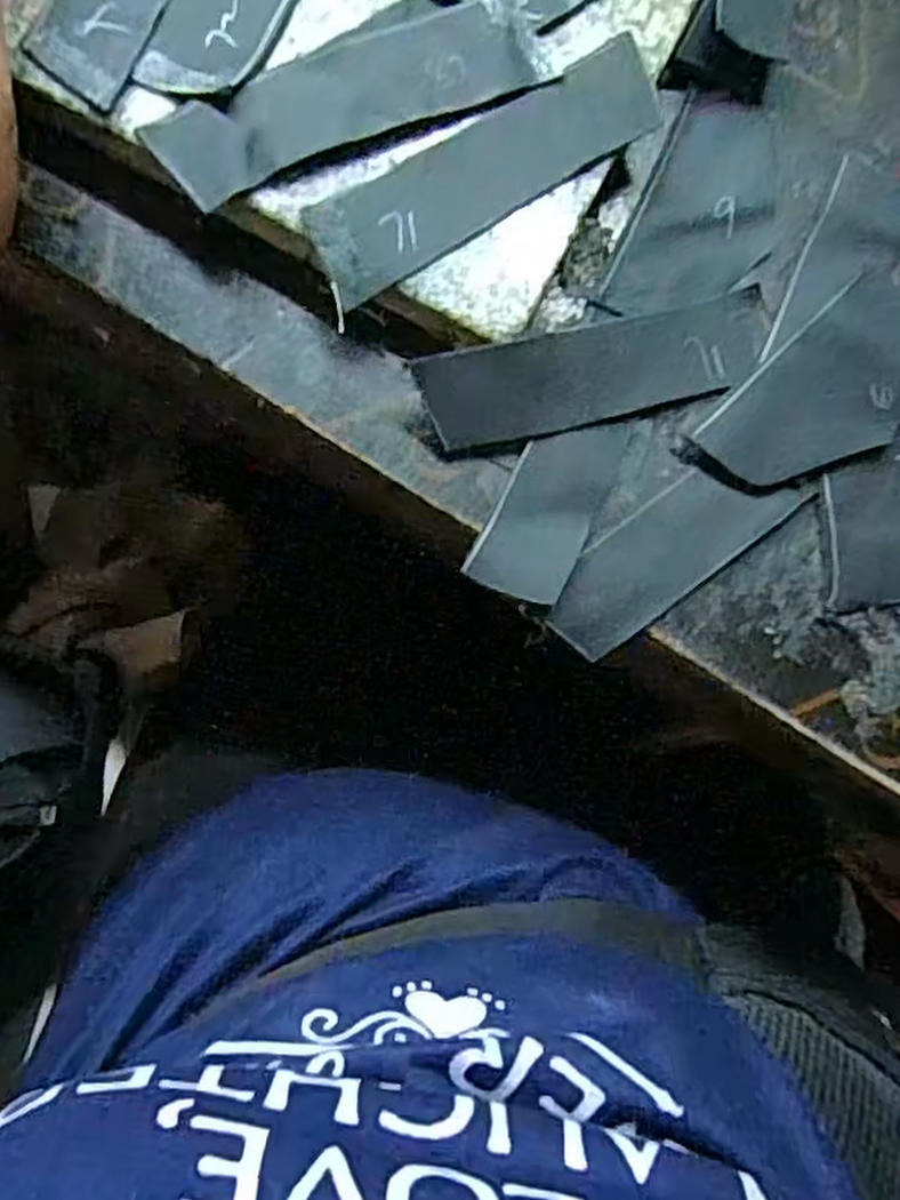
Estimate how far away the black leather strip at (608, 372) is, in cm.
27.4
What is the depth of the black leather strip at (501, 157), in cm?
26.4
